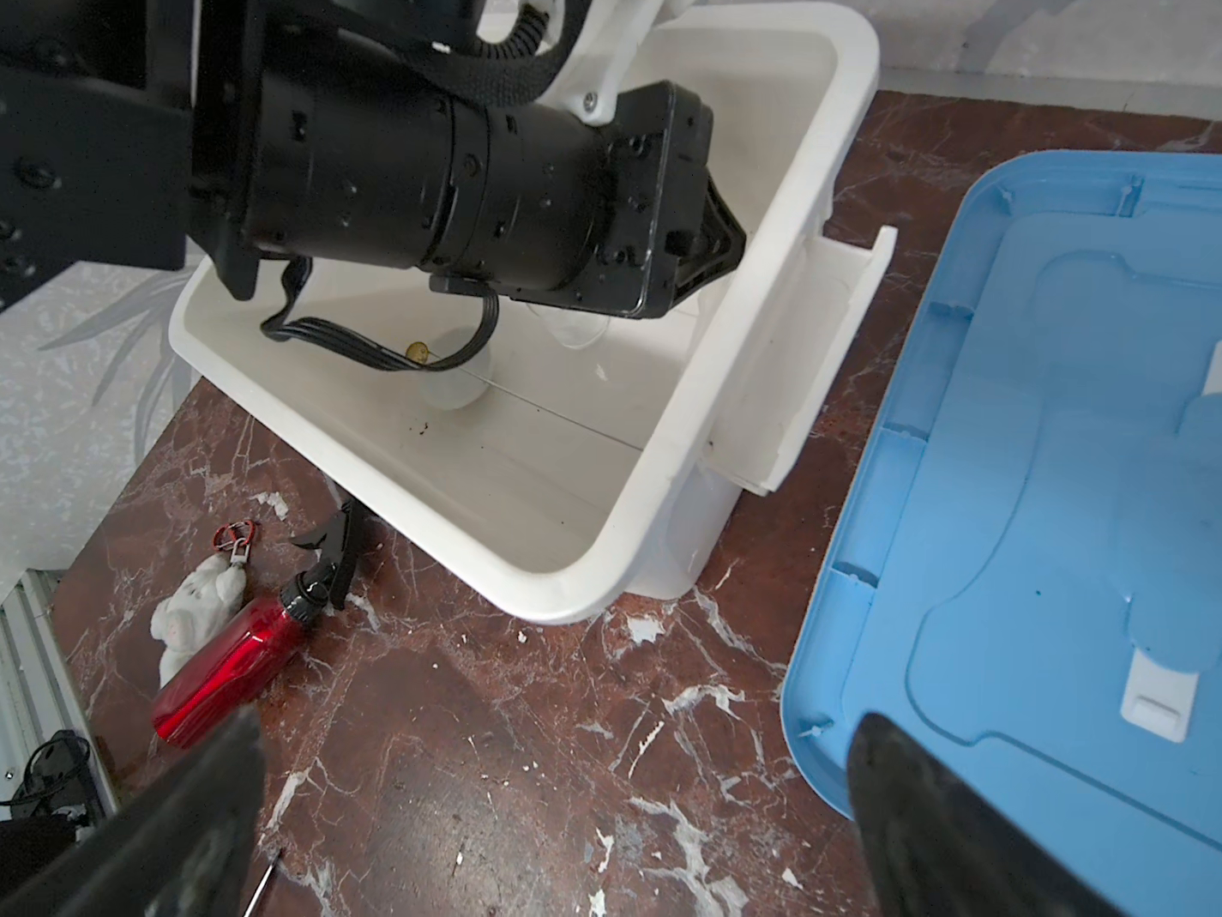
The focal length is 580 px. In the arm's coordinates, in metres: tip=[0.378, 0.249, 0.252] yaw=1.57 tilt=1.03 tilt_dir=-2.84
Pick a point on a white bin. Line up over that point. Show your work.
White bin: at (623, 515)
Where the gripper would land: (758, 736)
Error right in the picture ≈ -0.005 m
Error up in the picture ≈ 0.056 m
Picture right, in the arm's axes = (cos(yaw), sin(yaw)) = (cos(1.57), sin(1.57)) = (0.001, 1.000)
Picture up, in the arm's axes = (-sin(yaw), cos(yaw)) = (-1.000, 0.001)
Move = error right * picture right + error up * picture up = -0.005 * (0.001, 1.000) + 0.056 * (-1.000, 0.001) = (-0.056, -0.005) m
Goal = tip + move = (0.378, 0.249) + (-0.056, -0.005) = (0.322, 0.244) m
Distance to move = sqrt((-0.056)^2 + (-0.005)^2) = 0.056 m
Already lined up (within 0.02 m)? 0.056 >= 0.02, so no
